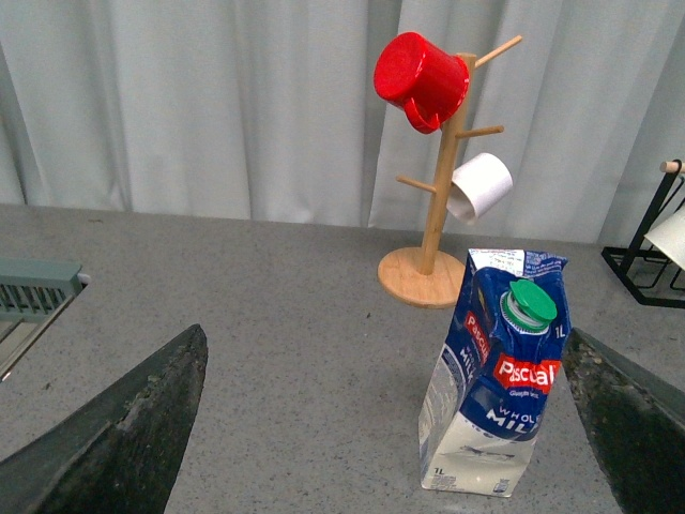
Question: Can you tell how far pixel x=44, y=423 is from the camera, in metres? Digits only.
Answer: 0.390

Question: Between pixel x=89, y=416 and pixel x=224, y=402, how far is it, in metres? Digits only.
Answer: 0.375

Question: If I drew a straight line from pixel x=353, y=358 to pixel x=597, y=292, how long would it be, in metres? Digits only.
Answer: 0.380

Question: Please tell me the depth of pixel x=597, y=292 as seen from the camera. [metres] Digits only.
Answer: 0.605

Question: please estimate depth for pixel x=89, y=416
[metres] Digits only.
Answer: 0.068

